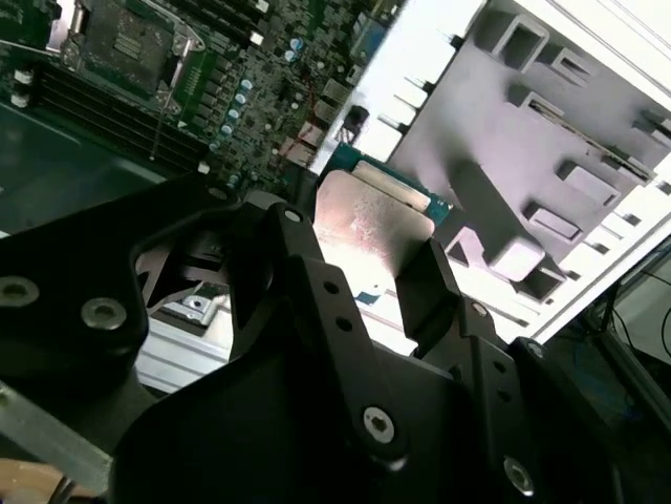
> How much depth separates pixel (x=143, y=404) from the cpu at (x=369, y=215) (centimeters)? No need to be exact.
about 8 cm
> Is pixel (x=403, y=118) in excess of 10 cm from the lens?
yes
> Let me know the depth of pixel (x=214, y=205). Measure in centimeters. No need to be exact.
about 10 cm
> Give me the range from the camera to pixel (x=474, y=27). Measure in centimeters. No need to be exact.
about 32 cm
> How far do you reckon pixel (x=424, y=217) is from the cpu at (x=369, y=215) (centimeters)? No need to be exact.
about 2 cm
